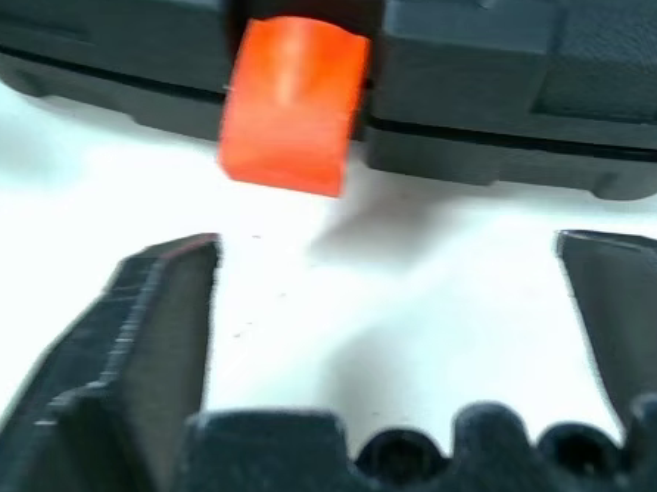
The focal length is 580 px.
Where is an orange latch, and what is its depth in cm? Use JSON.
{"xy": [293, 97], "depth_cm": 13.3}
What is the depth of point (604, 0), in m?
0.14
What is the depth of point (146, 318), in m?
0.07
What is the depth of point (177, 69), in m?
0.15
